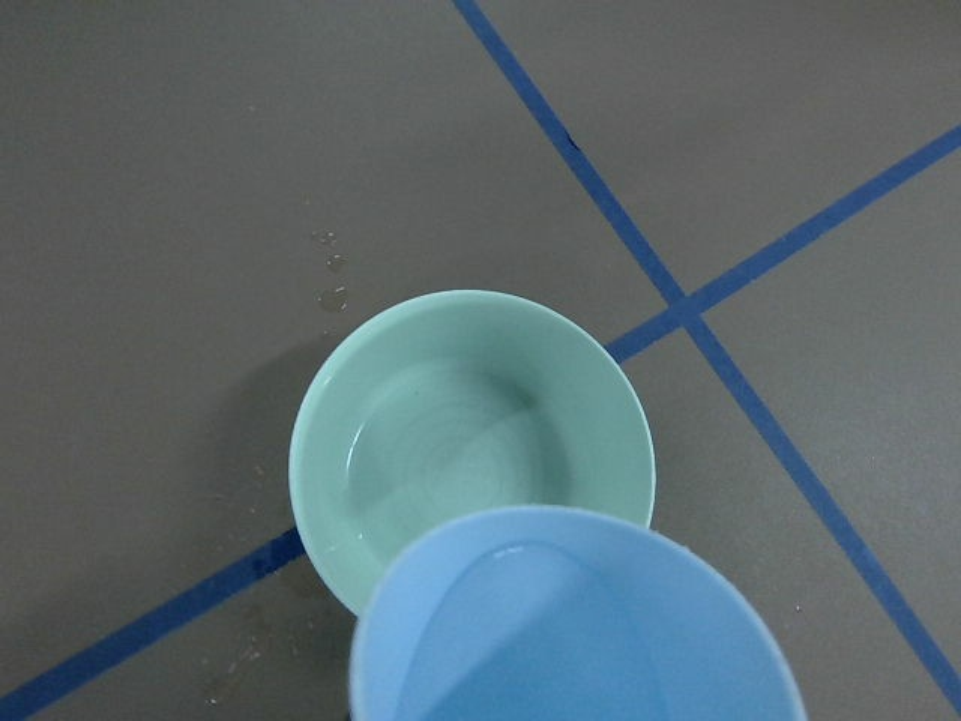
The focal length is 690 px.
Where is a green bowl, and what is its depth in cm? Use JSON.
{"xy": [469, 401], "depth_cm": 26.8}
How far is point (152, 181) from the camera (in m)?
0.28
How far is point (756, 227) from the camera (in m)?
0.32
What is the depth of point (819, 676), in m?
0.27
